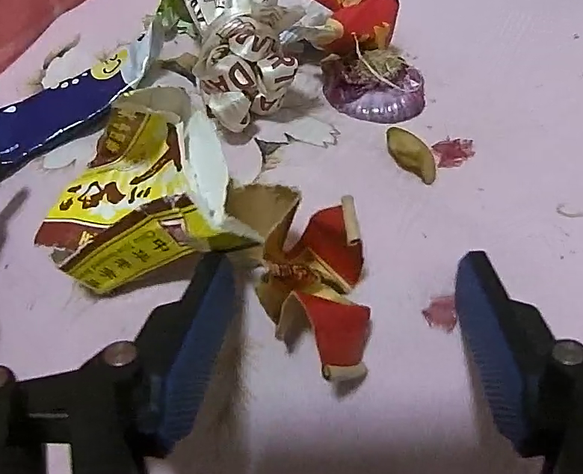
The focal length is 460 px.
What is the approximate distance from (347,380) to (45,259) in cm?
11.5

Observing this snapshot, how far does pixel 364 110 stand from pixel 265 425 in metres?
0.126

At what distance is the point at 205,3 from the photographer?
0.179m

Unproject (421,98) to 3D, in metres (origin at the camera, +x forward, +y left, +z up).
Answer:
(0.179, -0.054, 0.057)

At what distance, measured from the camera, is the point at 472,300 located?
102 millimetres

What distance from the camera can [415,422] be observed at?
107 millimetres

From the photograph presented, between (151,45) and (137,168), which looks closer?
(137,168)

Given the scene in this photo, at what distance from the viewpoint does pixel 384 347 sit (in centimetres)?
11.9

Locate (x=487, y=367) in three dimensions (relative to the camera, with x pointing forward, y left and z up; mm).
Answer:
(89, -41, -29)

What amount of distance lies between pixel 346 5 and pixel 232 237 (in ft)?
0.430

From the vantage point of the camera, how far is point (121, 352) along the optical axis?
0.083 metres

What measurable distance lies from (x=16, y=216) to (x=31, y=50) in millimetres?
161

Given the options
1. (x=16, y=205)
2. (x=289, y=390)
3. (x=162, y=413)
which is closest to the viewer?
(x=162, y=413)

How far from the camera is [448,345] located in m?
0.116

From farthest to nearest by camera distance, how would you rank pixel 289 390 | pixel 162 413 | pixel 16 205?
pixel 16 205 > pixel 289 390 > pixel 162 413

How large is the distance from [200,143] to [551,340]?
102mm

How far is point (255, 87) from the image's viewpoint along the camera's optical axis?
0.526 feet

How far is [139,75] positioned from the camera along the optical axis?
0.199 meters

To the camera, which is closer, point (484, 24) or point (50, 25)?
point (484, 24)

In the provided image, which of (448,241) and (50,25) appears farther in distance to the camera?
(50,25)

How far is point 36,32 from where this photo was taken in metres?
0.303

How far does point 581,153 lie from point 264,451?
15.0 centimetres

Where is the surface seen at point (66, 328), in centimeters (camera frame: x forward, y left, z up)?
(13.7, 7.4, -3.3)
